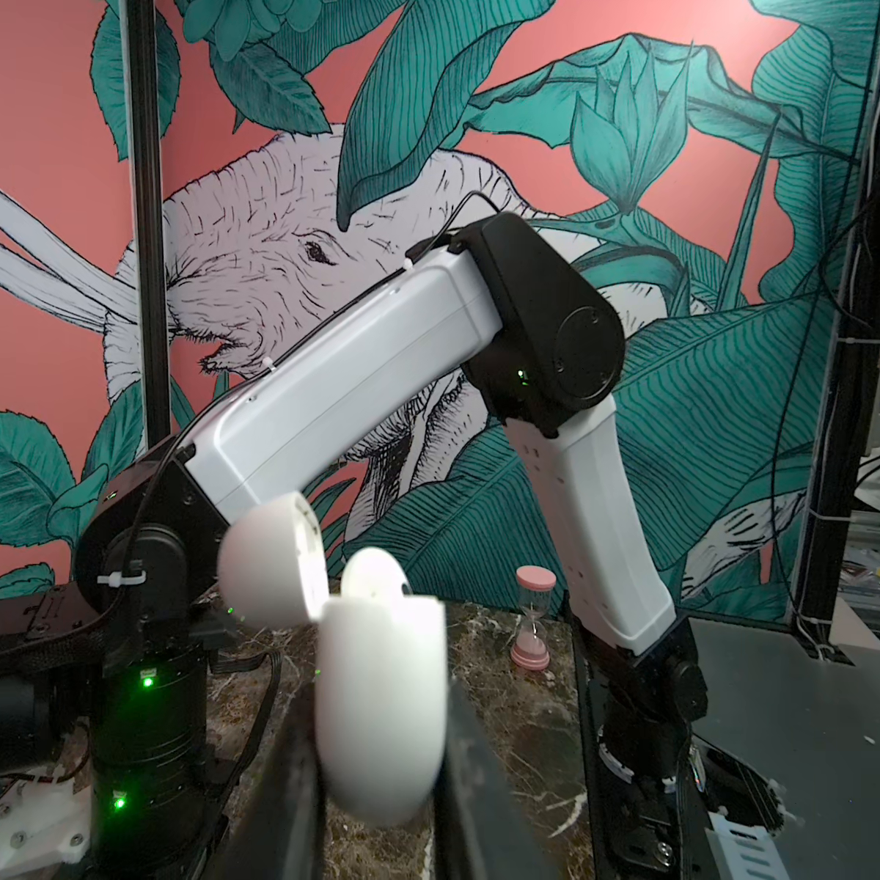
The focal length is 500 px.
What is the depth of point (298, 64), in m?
0.75
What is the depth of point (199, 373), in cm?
89.8
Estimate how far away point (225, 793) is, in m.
0.30
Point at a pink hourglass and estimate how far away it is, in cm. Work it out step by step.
Location: (535, 578)
Opposite edges: (530, 669), (536, 566)
Size in the image = √((536 − 530)² + (669 − 566)²) = 103 px
Real size ≈ 11.3 cm
Depth = focal length × real size ÷ size in the image = 500 × 11.3 ÷ 103 = 54.9 cm
